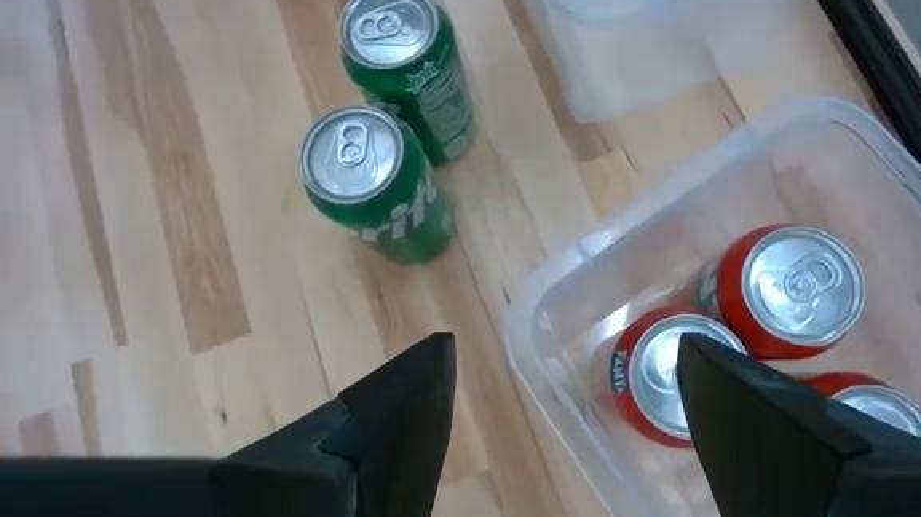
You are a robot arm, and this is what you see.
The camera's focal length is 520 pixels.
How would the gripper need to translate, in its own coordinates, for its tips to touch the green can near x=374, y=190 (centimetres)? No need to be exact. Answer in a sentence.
The fingertips need to go 8 cm left, 0 cm up and 16 cm forward.
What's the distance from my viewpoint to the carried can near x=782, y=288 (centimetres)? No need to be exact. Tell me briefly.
About 23 cm.
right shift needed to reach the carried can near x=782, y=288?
Yes
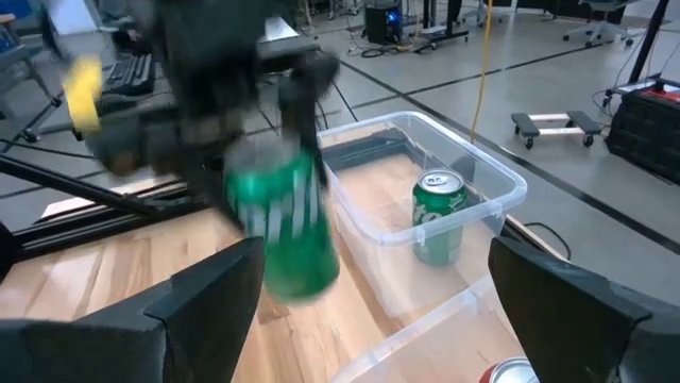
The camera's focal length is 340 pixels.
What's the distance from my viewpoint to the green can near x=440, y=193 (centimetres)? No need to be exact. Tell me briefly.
About 41 cm.
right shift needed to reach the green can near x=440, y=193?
Yes
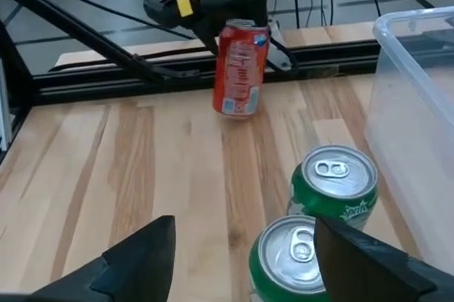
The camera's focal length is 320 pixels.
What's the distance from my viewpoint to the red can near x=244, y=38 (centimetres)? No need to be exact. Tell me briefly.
About 39 cm.
